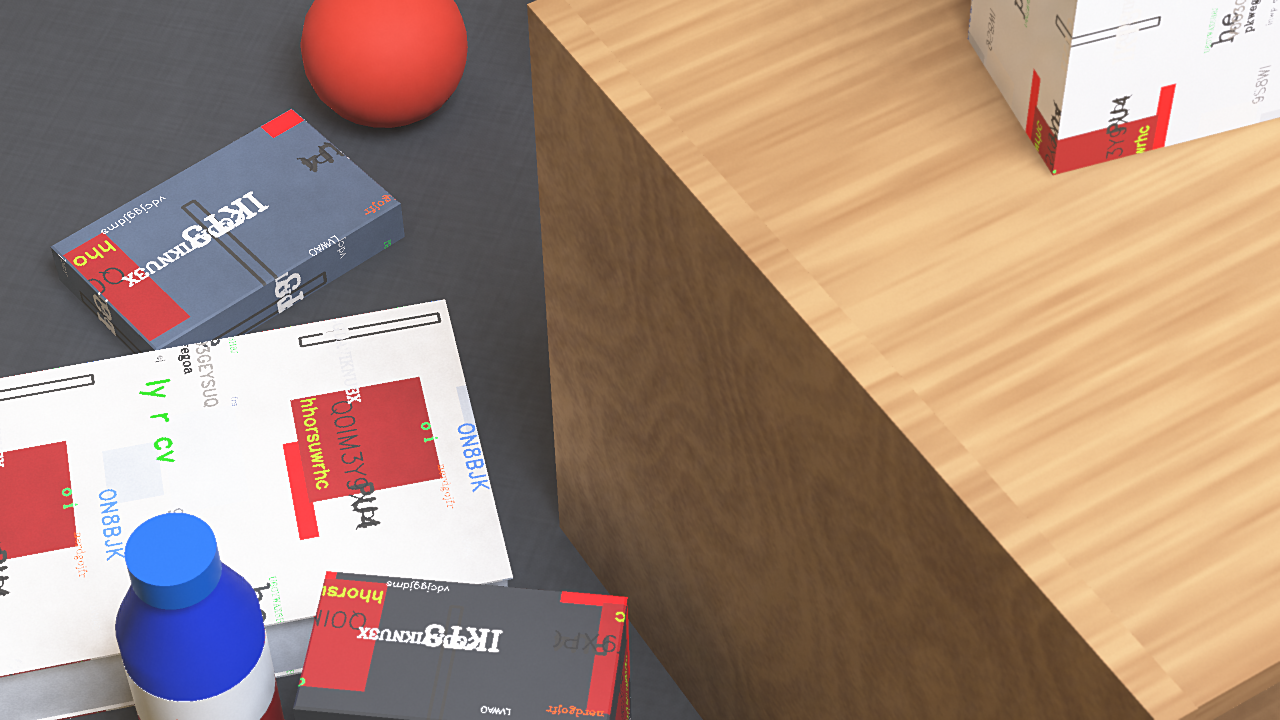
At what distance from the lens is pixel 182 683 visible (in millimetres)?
880

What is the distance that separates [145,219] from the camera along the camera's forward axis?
111.3cm

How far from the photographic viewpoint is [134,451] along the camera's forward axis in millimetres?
1015

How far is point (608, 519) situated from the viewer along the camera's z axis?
0.972m

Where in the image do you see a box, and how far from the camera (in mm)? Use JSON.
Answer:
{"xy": [229, 239], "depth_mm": 1104}

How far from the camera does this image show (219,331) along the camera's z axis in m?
1.085

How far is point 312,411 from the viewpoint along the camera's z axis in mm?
1027

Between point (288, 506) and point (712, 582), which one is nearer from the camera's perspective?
point (712, 582)

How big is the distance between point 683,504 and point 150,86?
423 mm

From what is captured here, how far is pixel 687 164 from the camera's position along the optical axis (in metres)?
0.780

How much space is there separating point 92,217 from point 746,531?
0.417 meters

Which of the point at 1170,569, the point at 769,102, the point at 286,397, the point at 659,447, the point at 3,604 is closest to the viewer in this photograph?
the point at 1170,569

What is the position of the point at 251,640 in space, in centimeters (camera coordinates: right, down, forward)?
(-13.0, 9.4, 88.7)

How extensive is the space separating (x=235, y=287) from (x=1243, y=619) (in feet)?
1.745

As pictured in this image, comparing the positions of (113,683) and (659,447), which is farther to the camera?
(113,683)

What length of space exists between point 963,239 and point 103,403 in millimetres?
409

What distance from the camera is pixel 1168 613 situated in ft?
2.208

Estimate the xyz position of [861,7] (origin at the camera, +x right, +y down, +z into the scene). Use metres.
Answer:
(0.069, -0.110, 0.825)
